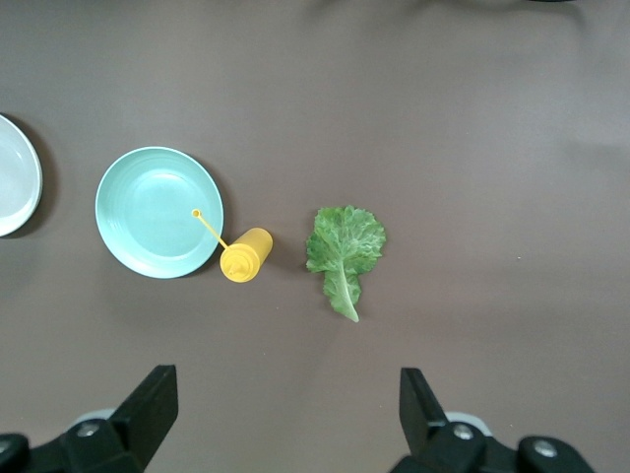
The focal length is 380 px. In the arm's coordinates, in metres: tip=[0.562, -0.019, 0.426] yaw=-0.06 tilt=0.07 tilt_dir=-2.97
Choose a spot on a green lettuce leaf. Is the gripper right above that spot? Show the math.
Green lettuce leaf: pixel (345, 245)
Spot straight below the gripper: (325, 241)
Offset right in the image ~ 0.028 m
Offset up in the image ~ -0.005 m
Image right, in the arm's axes = (cos(yaw), sin(yaw)) = (cos(-0.06), sin(-0.06)) = (0.998, -0.060)
Image up, in the arm's axes = (-sin(yaw), cos(yaw)) = (0.060, 0.998)
Move = offset right * image right + offset up * image up = 0.028 * (0.998, -0.060) + (-0.005) * (0.060, 0.998) = (0.028, -0.007) m
Goal = tip + move = (0.562, -0.019) + (0.028, -0.007) = (0.590, -0.026) m
Length of the move = sqrt(0.028**2 + (-0.007)**2) = 0.029 m
Lined up (within 0.02 m)? 0.029 >= 0.02, so no
